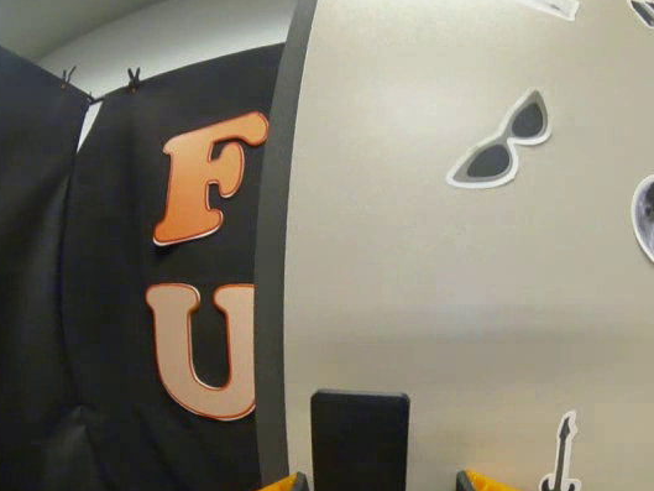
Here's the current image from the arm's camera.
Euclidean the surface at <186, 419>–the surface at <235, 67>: 36.9 inches
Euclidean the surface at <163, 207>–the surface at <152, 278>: 7.2 inches
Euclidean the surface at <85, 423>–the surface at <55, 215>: 23.2 inches
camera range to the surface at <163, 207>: 34.1 inches
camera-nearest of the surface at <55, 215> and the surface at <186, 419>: the surface at <186, 419>
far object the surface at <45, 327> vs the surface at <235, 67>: the surface at <235, 67>
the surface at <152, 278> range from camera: 32.9 inches
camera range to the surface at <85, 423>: 29.8 inches
